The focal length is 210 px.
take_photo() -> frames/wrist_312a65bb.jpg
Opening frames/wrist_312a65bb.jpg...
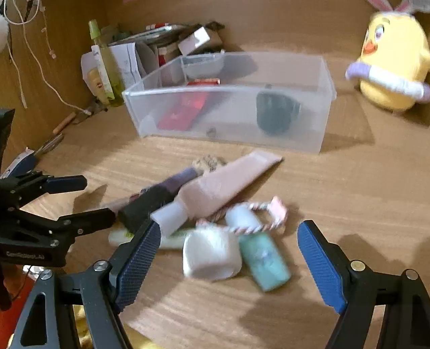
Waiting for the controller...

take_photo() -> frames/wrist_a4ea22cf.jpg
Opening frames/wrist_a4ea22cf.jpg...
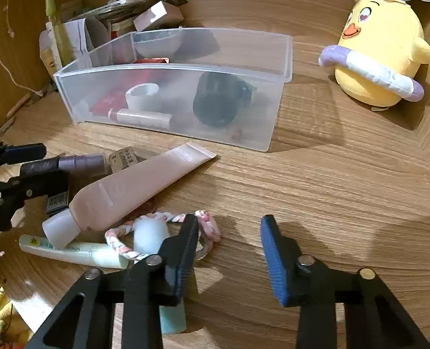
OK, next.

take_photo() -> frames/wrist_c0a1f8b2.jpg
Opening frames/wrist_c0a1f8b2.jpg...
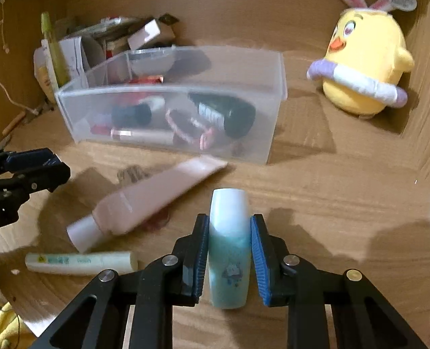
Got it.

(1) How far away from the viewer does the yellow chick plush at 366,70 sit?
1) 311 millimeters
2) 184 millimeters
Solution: 2
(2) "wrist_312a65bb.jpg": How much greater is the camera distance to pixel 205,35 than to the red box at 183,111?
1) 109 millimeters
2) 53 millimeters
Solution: 1
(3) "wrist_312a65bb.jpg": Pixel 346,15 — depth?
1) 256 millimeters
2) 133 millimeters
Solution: 1
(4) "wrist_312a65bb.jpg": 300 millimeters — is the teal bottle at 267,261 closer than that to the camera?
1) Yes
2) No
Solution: 1
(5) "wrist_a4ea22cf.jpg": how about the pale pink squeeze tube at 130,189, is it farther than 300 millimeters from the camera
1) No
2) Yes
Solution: 1
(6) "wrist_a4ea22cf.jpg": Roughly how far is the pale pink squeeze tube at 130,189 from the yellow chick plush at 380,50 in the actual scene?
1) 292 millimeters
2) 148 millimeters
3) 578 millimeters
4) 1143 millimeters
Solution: 1
